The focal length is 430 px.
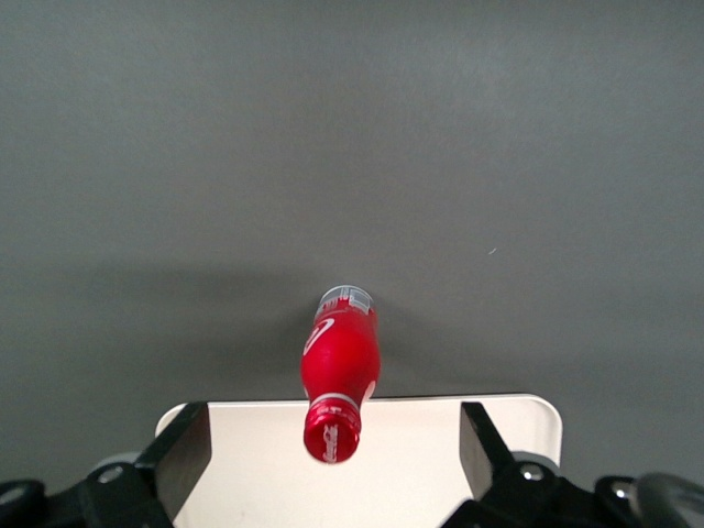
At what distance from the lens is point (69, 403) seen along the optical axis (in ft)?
1.27

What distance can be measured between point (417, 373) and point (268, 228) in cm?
18.4

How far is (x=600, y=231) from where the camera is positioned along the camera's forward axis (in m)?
0.36

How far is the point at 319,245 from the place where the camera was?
358mm

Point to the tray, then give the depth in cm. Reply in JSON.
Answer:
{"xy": [440, 462], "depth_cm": 39.9}

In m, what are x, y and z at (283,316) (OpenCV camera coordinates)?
(-0.064, 0.045, 0.371)

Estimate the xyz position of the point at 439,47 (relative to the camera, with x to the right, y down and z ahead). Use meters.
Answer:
(0.064, -0.169, 0.327)

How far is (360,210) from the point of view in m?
0.35

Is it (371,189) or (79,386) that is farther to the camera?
(79,386)

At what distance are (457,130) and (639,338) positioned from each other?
0.816ft

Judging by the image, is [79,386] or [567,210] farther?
[79,386]

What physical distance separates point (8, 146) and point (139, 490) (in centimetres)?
36.7

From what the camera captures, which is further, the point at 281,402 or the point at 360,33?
the point at 281,402

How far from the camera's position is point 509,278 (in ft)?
1.20

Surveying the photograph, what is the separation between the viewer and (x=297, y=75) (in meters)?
0.33

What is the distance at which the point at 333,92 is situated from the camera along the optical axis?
1.094 feet

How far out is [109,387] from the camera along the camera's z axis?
38.4 cm

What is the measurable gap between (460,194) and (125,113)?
0.910 ft
